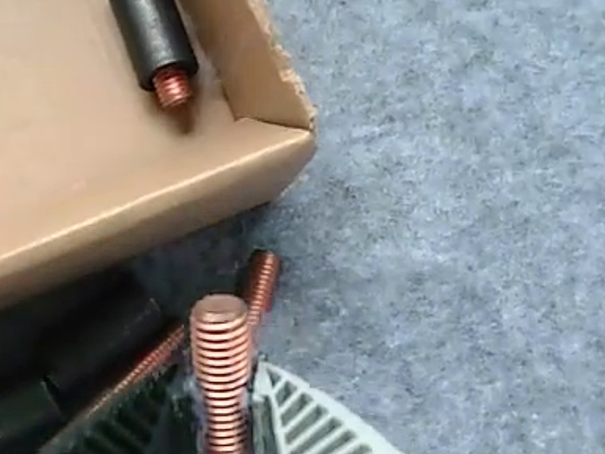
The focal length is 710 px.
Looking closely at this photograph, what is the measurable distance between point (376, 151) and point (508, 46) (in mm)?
55

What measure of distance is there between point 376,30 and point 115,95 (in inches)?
3.23

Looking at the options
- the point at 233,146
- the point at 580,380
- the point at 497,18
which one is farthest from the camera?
the point at 497,18

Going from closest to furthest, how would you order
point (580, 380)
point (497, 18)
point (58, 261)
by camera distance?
point (58, 261) → point (580, 380) → point (497, 18)

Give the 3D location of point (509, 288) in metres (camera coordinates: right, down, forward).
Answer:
(0.060, 0.018, 0.214)

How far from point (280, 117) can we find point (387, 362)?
0.077m

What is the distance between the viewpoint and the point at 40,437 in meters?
0.178

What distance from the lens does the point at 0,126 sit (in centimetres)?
19.7

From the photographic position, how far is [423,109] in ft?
0.729

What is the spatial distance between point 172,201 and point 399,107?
96 mm

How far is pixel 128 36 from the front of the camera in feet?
0.658

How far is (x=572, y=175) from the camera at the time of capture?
8.90 inches

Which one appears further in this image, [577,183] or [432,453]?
[577,183]

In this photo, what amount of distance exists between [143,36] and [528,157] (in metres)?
0.120

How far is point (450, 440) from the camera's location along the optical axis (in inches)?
7.93

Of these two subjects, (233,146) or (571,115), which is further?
(571,115)

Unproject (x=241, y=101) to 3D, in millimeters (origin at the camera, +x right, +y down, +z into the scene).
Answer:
(-17, -35, 200)

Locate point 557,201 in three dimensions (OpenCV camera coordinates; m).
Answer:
(0.076, -0.007, 0.223)

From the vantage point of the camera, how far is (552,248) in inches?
8.62

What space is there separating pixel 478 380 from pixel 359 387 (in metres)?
0.035

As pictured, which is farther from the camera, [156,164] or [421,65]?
[421,65]

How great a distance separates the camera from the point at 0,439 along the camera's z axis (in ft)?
0.545

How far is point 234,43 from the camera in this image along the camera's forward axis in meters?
0.188
